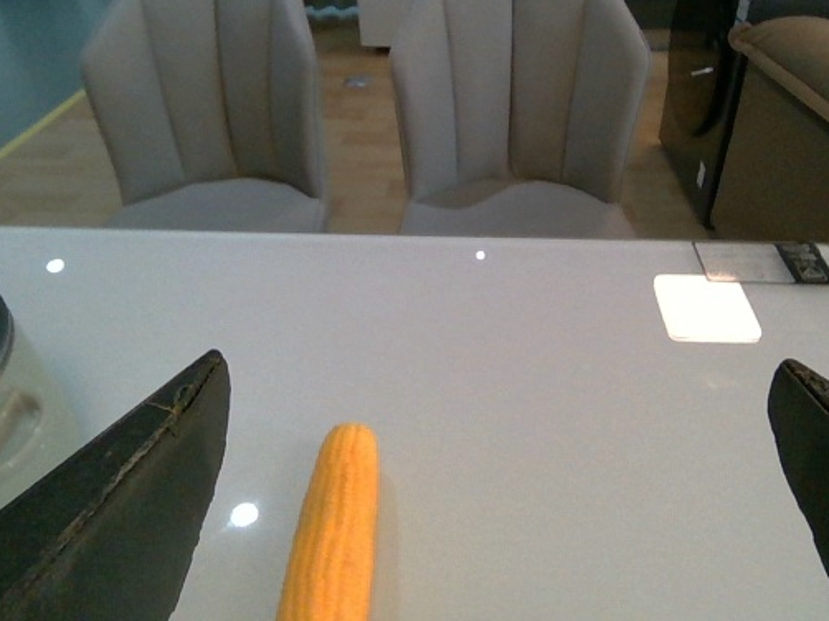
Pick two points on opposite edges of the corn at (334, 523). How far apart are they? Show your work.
Actual size ≈ 4.7 cm
Edge pixels: (299, 520), (376, 528)
Apparent size = √((376 − 299)² + (528 − 520)²) = 77 px
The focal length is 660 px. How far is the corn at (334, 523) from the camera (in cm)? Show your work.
Distance = focal length × actual size ÷ apparent size = 660 × 4.7 ÷ 77 = 40.3 cm
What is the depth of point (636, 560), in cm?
42.7
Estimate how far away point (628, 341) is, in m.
0.607
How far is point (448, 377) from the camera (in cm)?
57.1
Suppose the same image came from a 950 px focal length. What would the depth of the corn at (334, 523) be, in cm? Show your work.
Distance = focal length × actual size ÷ apparent size = 950 × 4.7 ÷ 77 = 58.0 cm
